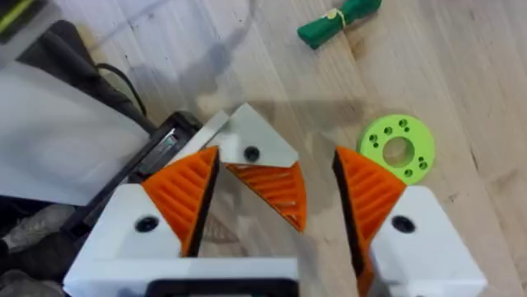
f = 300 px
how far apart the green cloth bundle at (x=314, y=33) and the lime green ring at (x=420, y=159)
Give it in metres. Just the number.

0.199

